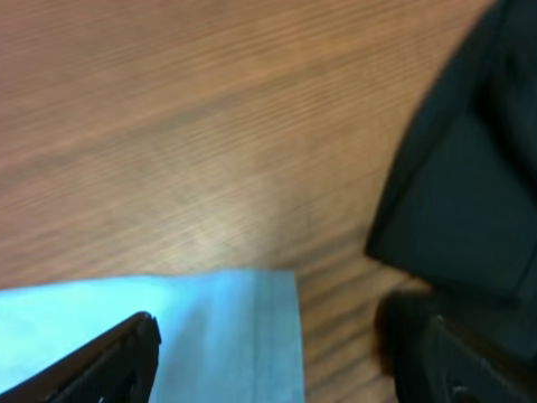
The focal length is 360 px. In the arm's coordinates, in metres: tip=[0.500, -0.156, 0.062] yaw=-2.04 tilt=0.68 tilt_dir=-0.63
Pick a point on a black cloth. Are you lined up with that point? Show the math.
Black cloth: pixel (514, 214)
Going straight down, the gripper lands at: (271, 315)
Offset right in the picture ≈ 0.118 m
Offset up in the picture ≈ 0.048 m
Picture right, in the arm's axes = (cos(yaw), sin(yaw)) = (cos(-2.04), sin(-2.04)) = (-0.452, -0.892)
Picture up, in the arm's axes = (-sin(yaw), cos(yaw)) = (0.892, -0.452)
Move = offset right × picture right + offset up × picture up = 0.118 × (-0.452, -0.892) + 0.048 × (0.892, -0.452) = (-0.011, -0.127) m
Target = tip + move = (0.500, -0.156) + (-0.011, -0.127) = (0.489, -0.283) m
Length of the move = √((-0.011)² + (-0.127)²) = 0.127 m
Lined up (within 0.02 m)? 0.127 ≥ 0.02, so no
